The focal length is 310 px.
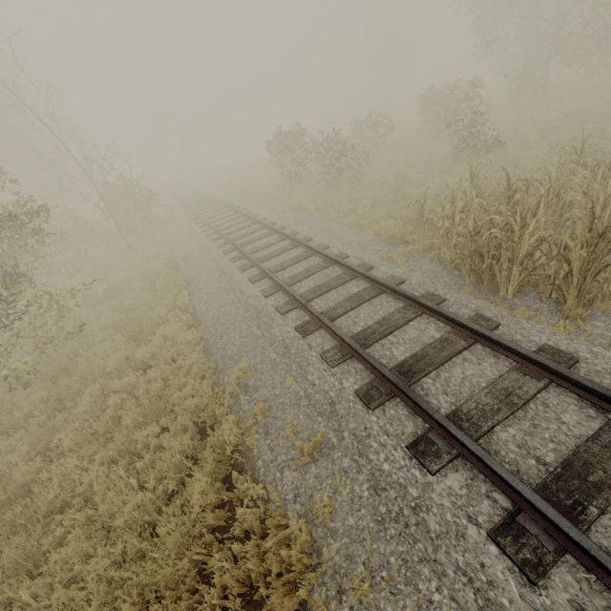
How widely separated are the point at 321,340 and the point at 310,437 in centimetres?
184

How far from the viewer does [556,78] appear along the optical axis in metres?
25.8

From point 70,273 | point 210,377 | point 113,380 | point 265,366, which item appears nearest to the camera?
point 265,366

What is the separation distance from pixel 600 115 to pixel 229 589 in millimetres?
20164

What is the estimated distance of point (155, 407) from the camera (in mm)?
5586

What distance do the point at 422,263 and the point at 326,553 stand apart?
19.3 feet

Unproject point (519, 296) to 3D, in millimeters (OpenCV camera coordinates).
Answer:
(3779, -160, 5387)

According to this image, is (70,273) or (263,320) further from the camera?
(70,273)

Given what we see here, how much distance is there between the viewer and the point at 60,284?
43.0 ft

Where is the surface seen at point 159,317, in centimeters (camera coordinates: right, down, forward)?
(-426, 35, 893)

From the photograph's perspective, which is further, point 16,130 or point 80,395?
point 16,130

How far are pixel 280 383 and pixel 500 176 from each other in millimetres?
11559

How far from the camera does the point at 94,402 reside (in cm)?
645

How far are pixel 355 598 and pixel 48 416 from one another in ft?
23.5

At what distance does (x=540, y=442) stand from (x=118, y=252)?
17.6 meters

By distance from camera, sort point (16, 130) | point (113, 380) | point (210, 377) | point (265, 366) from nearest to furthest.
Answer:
point (265, 366)
point (210, 377)
point (113, 380)
point (16, 130)

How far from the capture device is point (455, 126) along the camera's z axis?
13547 mm

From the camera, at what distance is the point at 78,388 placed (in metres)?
6.59

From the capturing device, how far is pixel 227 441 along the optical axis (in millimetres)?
4422

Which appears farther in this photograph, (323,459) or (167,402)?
(167,402)

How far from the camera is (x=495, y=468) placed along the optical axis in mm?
2959
